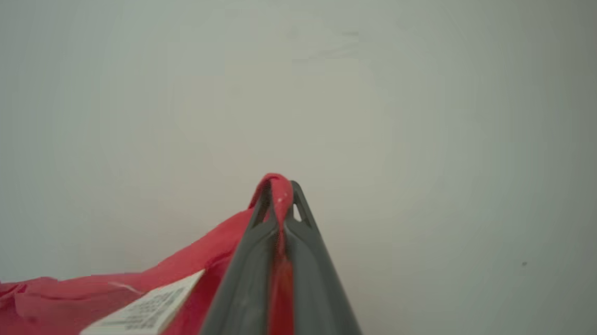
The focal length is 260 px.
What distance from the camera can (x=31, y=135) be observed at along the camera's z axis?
0.379 meters

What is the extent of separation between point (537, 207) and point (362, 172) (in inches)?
8.54

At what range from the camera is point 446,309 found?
341 mm

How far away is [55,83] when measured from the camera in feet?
1.197

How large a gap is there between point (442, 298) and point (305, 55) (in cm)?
36.3

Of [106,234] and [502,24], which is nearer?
[502,24]

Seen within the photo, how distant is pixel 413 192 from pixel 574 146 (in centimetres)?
19.6

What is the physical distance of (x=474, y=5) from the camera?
0.284m

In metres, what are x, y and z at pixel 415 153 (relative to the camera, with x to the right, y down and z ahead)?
(0.144, -0.017, 0.321)

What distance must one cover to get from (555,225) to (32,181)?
754 millimetres

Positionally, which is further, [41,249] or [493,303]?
[41,249]

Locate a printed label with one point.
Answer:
(146, 312)

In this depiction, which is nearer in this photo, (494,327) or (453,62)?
(453,62)

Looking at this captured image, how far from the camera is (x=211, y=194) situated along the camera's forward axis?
35.6 cm

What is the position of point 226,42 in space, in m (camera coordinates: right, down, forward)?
(-0.096, -0.167, 0.333)

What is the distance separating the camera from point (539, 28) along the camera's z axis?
0.276m

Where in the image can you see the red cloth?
(114, 298)

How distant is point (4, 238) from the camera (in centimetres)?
40.6

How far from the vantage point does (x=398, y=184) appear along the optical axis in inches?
12.90
